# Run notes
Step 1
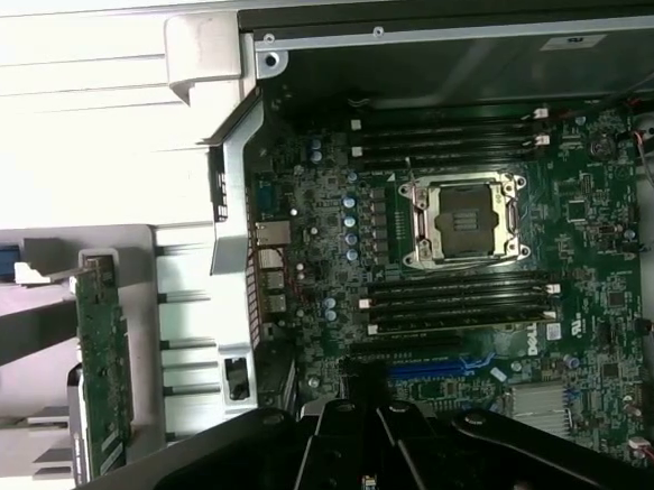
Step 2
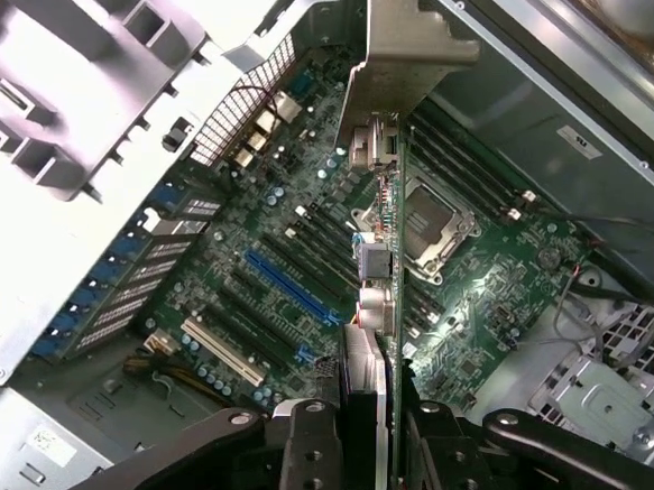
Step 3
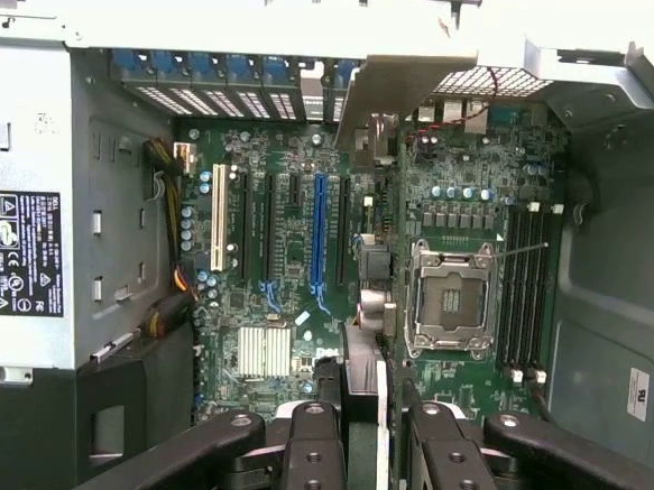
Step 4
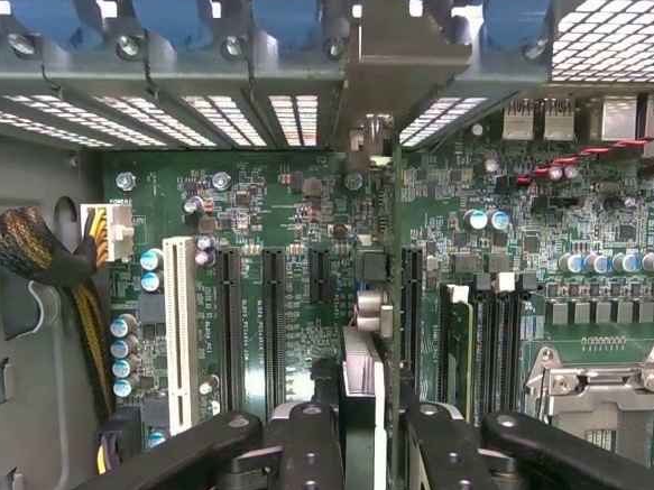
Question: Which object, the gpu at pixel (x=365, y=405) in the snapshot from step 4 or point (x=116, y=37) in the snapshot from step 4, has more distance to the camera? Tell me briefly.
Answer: The gpu at pixel (x=365, y=405) in the snapshot from step 4 is farther.

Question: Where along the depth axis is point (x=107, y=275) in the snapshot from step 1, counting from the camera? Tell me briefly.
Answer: Approximately 32.2 cm.

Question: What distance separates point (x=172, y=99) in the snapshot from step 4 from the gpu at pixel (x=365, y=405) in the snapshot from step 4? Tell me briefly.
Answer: It's about 9.0 cm.

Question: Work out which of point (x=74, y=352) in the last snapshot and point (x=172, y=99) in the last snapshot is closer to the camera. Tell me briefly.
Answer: Point (x=172, y=99) in the last snapshot is closest.

